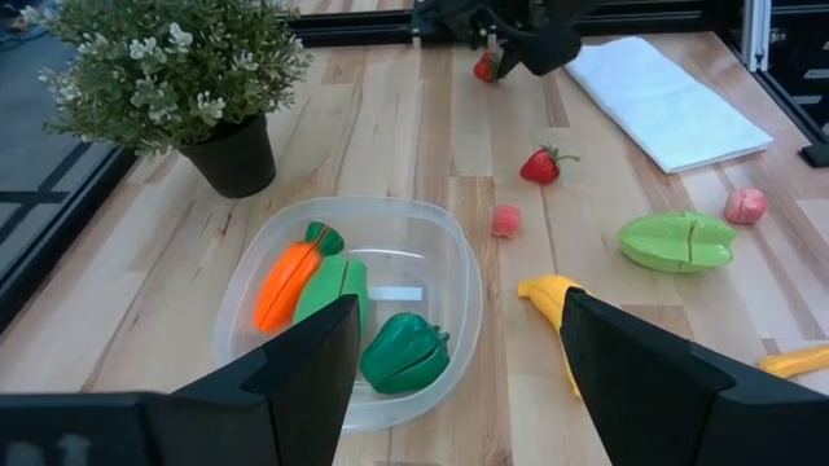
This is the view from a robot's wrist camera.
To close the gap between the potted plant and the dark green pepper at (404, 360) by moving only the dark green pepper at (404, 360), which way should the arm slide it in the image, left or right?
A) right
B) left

B) left

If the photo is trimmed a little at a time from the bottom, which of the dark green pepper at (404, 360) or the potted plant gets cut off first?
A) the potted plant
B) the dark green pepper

B) the dark green pepper

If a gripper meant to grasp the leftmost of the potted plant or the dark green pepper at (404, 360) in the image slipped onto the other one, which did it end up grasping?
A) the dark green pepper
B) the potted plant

A) the dark green pepper

